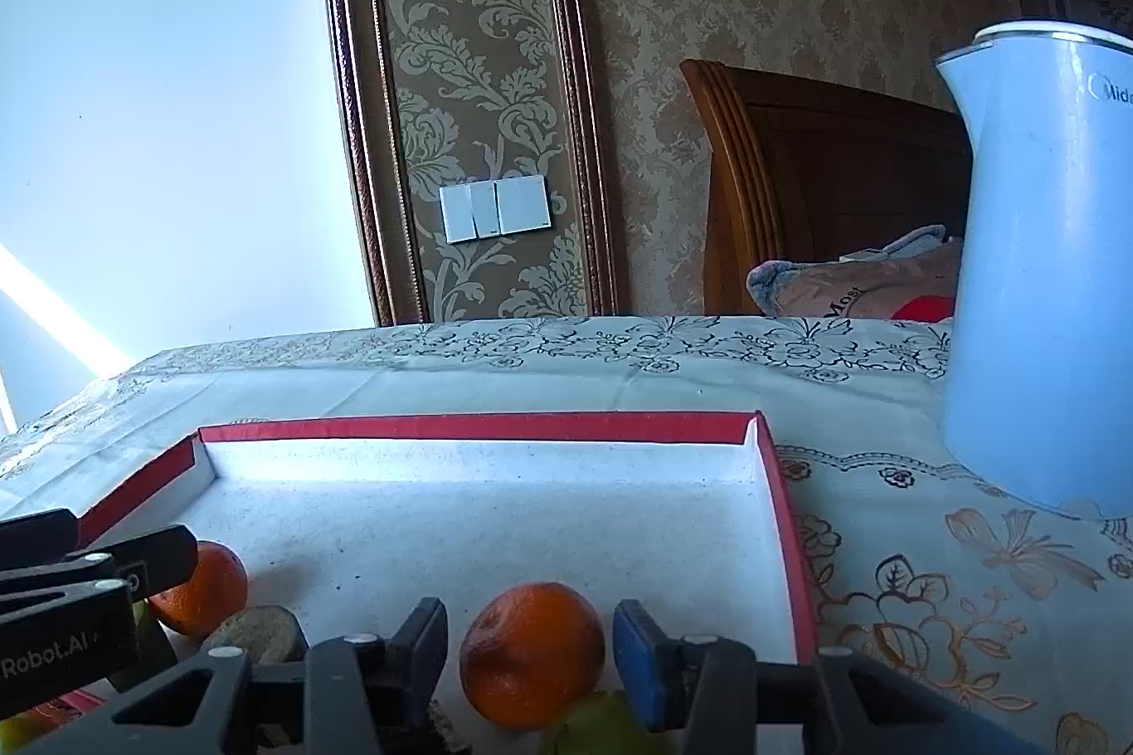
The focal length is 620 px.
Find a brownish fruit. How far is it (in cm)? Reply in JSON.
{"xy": [536, 652], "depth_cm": 13.9}
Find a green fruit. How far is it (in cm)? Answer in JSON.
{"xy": [595, 738], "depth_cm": 12.7}
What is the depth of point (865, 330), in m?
0.468
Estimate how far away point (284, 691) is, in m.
0.082
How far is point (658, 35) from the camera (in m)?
0.953
